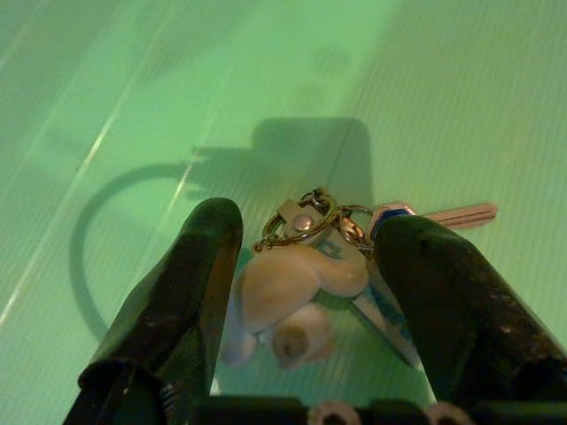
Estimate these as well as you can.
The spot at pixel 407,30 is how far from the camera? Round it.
17 cm
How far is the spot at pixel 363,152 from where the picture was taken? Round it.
15 cm
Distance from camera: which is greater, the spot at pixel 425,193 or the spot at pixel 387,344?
the spot at pixel 425,193
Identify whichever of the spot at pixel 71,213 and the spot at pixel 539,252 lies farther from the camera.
the spot at pixel 71,213
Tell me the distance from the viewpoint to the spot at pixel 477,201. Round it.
13 cm
